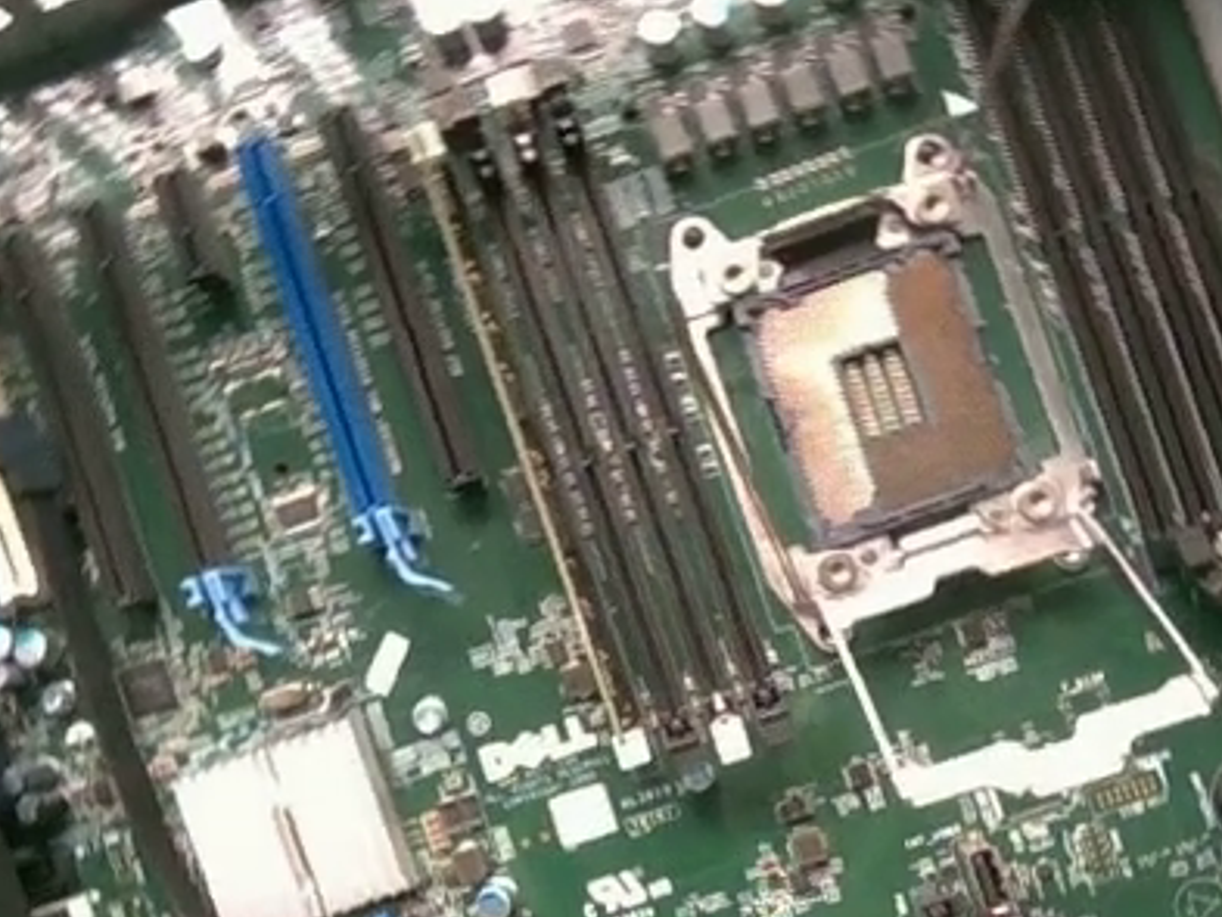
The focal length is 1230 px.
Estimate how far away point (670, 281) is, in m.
0.280
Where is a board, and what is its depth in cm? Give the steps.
Location: (785, 862)
Endpoints: (276, 742), (1057, 279)
Size in the image = √((1057 − 276)² + (742 − 279)²) = 908 px
Actual size ≈ 20.8 cm
Depth = focal length × actual size ÷ size in the image = 1230 × 20.8 ÷ 908 = 28.2 cm
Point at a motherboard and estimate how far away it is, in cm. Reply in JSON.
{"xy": [660, 365], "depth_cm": 27.6}
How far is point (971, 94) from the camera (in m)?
0.276
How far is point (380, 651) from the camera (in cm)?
28.5
